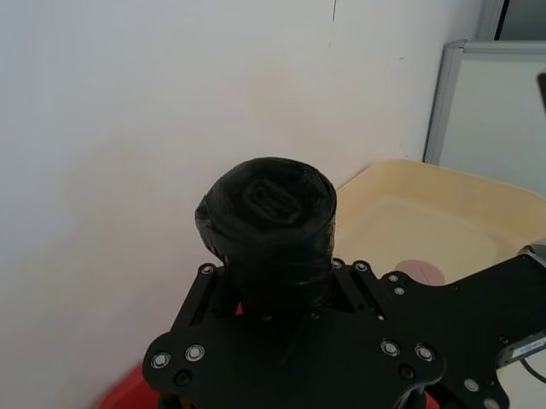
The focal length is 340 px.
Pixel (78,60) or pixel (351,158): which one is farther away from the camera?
pixel (351,158)
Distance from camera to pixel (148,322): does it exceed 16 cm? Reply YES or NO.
YES
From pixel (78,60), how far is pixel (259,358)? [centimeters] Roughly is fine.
18 cm
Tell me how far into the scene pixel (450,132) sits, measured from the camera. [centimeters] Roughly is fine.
83 cm
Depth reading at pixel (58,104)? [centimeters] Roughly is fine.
18 cm
